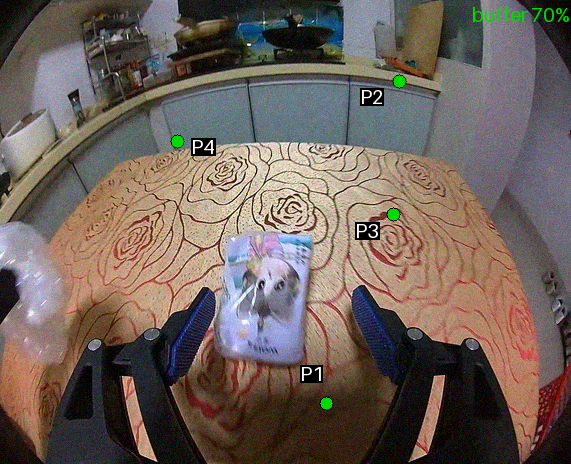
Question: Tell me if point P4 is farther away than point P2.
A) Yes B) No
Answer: A) Yes

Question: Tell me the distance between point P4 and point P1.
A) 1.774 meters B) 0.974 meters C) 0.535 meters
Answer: B) 0.974 meters

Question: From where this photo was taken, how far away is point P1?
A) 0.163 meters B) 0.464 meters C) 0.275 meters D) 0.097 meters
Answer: D) 0.097 meters

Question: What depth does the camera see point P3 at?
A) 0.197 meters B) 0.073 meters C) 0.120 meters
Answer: A) 0.197 meters

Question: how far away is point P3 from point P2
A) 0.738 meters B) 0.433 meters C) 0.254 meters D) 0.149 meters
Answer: A) 0.738 meters

